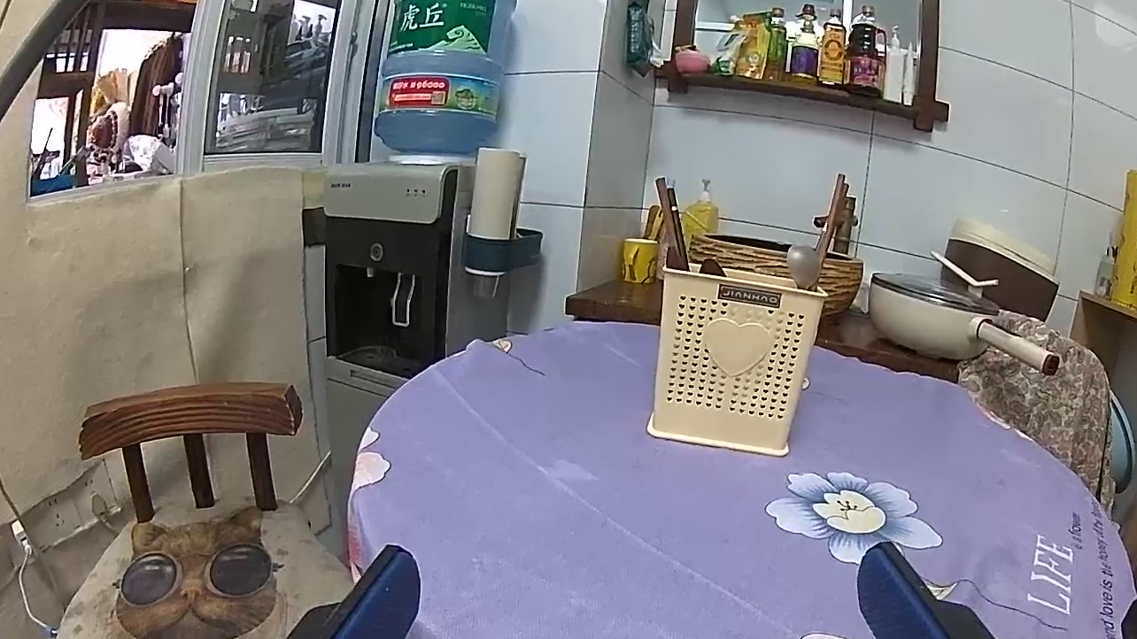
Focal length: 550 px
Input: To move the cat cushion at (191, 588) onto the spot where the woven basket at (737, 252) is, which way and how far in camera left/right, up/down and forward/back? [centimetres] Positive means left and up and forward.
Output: -58.0, +43.8, +68.2
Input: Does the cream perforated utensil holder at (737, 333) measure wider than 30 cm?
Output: Nope
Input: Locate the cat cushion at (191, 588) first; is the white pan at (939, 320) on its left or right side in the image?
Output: right
